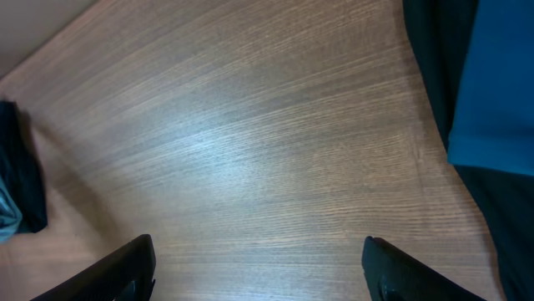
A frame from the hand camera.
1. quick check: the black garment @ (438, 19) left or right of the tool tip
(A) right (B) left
(A)
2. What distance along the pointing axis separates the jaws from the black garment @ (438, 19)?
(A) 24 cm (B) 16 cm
(B)
